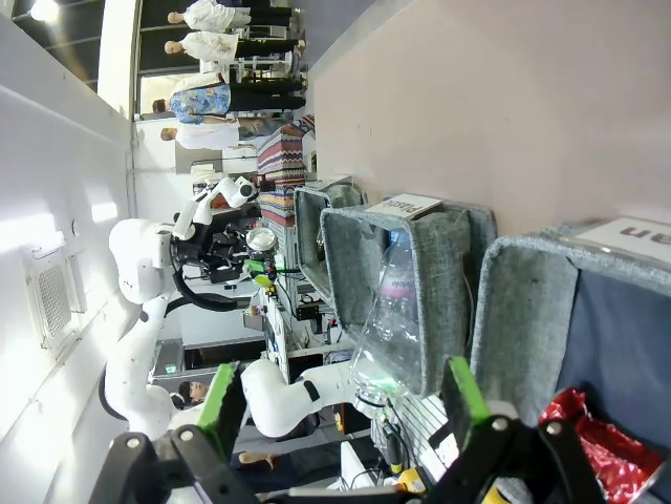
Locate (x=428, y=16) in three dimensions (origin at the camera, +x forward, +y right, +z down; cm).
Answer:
(44.4, 12.8, -33.9)

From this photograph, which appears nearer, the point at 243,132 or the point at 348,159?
the point at 348,159

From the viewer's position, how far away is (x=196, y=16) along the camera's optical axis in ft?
9.706

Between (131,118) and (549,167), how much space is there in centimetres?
540.6

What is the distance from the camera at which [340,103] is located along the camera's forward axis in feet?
2.655

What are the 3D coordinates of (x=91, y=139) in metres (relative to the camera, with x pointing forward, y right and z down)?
(3.295, -2.588, -1.270)

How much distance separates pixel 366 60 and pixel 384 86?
0.100 m

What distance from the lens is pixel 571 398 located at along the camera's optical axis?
0.878 ft

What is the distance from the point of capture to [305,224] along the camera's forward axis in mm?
968

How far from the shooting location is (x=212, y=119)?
3792 mm

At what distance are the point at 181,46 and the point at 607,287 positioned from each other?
166.78 inches

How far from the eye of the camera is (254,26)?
10.863ft

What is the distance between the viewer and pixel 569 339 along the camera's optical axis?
0.292 m

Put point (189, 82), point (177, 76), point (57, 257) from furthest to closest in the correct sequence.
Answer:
point (177, 76) → point (189, 82) → point (57, 257)

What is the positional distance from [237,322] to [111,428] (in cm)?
276.3

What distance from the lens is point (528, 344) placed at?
1.072 feet

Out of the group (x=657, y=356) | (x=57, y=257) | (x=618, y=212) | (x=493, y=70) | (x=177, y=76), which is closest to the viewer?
(x=657, y=356)

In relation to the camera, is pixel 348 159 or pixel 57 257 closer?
pixel 348 159

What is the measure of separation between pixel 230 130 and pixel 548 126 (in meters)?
4.115

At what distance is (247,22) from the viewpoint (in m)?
3.193

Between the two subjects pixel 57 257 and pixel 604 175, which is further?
pixel 57 257

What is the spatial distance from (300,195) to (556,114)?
0.722 meters

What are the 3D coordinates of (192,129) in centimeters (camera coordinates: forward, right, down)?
(384.0, -159.6, -143.5)
